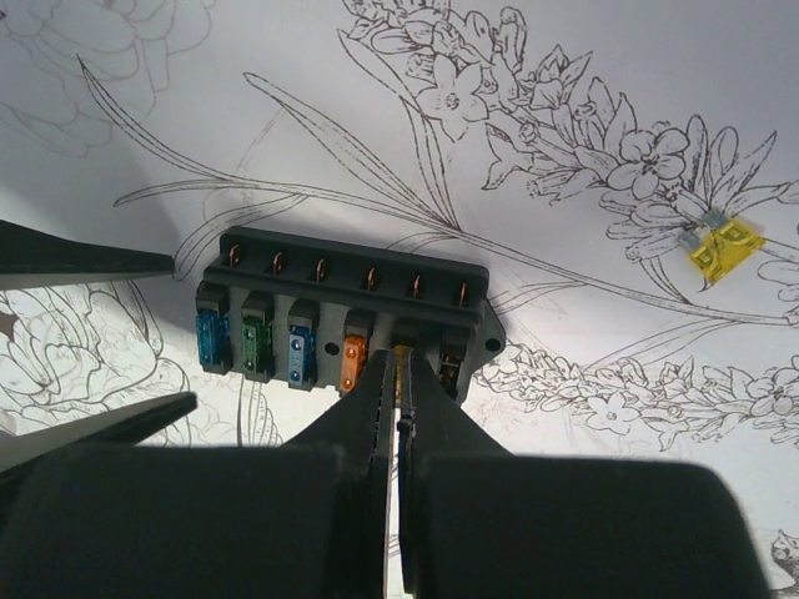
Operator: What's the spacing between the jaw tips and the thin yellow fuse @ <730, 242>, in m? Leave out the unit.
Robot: 0.113
